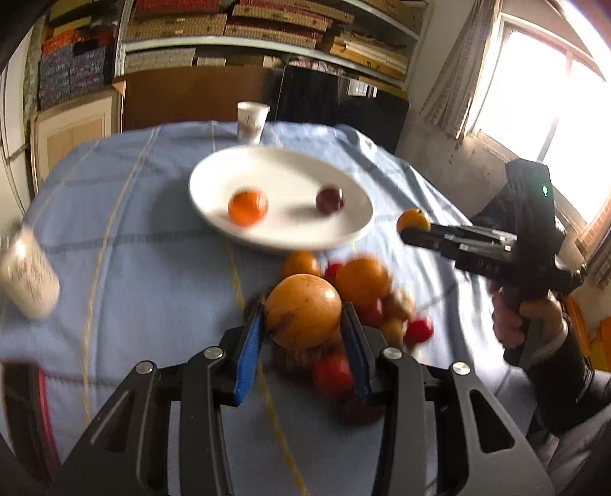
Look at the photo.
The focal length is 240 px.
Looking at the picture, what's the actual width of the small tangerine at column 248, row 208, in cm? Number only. 4.8
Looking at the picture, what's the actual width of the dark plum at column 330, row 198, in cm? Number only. 3.9
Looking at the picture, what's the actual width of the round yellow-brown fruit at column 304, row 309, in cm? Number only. 3.9
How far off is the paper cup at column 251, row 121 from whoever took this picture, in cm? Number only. 44.7
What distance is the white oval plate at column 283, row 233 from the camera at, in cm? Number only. 28.1
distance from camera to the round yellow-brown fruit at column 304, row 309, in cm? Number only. 10.5
